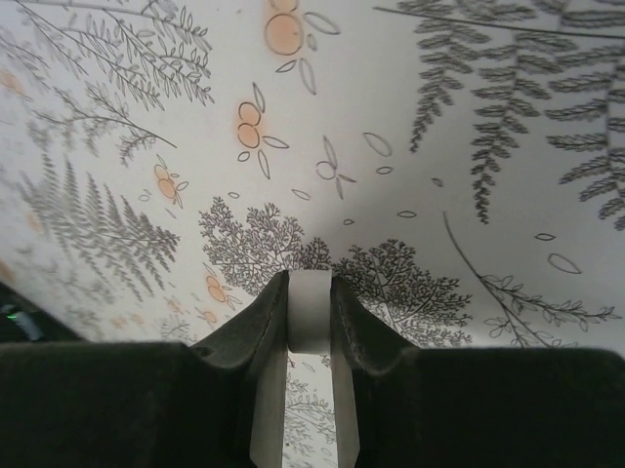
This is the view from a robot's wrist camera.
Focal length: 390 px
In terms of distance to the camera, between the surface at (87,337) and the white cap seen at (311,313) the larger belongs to the surface at (87,337).
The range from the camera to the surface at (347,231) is 5.3 in.
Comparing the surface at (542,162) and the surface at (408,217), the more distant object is the surface at (408,217).
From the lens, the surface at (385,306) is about 5.6 in away.
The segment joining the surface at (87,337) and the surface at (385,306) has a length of 13.2 in.
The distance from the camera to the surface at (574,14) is 3.0 in.
